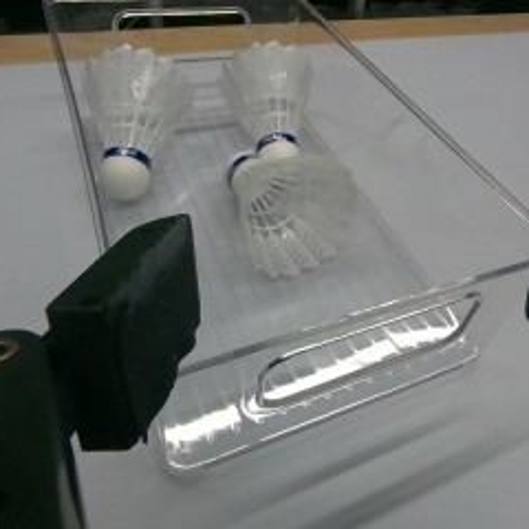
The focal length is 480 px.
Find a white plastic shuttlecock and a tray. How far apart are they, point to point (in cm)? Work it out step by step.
White plastic shuttlecock: pixel (137, 89), depth: about 26.4 cm
Tray: pixel (322, 340), depth: about 14.3 cm
Gap in the image plane: about 15.9 cm
Depth gap = 26.4 - 14.3 = 12.1 cm
Total distance = sqrt(gap in the image plane^2 + depth gap^2) = sqrt(15.9^2 + 12.1^2) = 20.0 cm
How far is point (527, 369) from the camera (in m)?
0.234
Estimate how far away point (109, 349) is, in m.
0.070
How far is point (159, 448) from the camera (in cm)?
18.4
